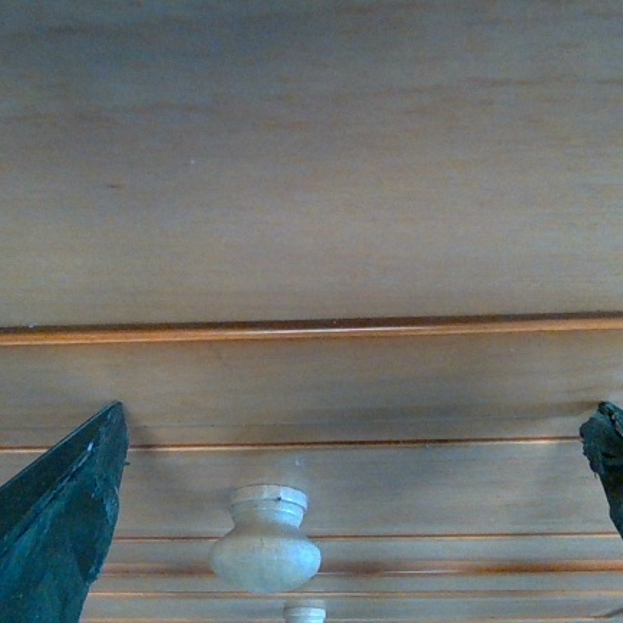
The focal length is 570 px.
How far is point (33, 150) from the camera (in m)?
0.061
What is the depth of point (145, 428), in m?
0.106
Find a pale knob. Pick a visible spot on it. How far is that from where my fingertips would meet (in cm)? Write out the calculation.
Where the fingertips would meet: at (345, 413), depth ≈ 10.0 cm
Pale knob: at (267, 544), depth ≈ 12.3 cm
Forward = object depth - fingertip depth = 12.3 - 10.0 = 2.3 cm
Right of the fingertips ≈ -1.5 cm
Down from the fingertips ≈ 3.4 cm
Straight-line distance = sqrt(forward^2 + right^2 + down^2) = sqrt(2.3^2 + (-1.5)^2 + 3.4^2) = 4.4 cm
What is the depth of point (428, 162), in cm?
6.2
